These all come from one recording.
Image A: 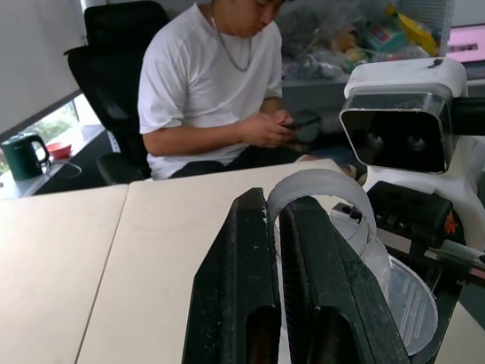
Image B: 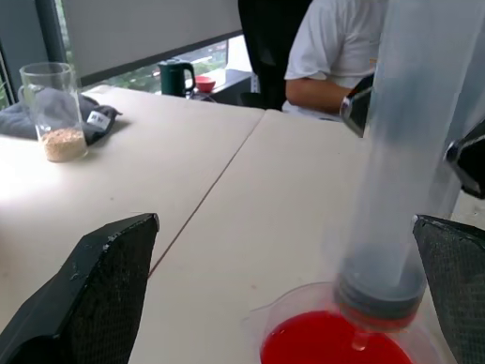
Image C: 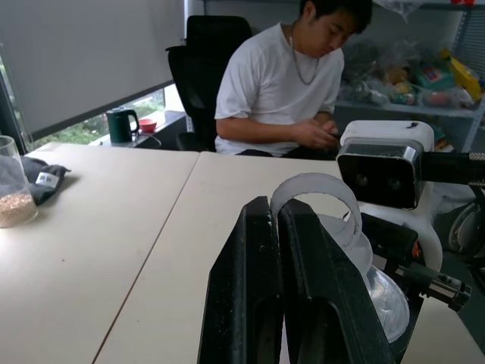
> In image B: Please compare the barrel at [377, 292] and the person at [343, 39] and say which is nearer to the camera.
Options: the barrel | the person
the barrel
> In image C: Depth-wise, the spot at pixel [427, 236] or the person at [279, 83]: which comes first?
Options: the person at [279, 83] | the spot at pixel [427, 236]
the spot at pixel [427, 236]
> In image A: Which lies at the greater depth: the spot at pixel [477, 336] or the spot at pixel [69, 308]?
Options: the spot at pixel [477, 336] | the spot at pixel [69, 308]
the spot at pixel [69, 308]
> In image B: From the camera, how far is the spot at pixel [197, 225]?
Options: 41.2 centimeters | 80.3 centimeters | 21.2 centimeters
41.2 centimeters
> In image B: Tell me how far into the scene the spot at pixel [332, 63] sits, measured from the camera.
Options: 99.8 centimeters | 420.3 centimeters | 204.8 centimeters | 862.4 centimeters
99.8 centimeters
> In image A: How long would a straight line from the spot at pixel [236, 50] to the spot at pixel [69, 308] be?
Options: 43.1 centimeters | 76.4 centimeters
76.4 centimeters
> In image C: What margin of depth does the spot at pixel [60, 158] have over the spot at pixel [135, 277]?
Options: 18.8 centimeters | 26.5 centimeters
26.5 centimeters
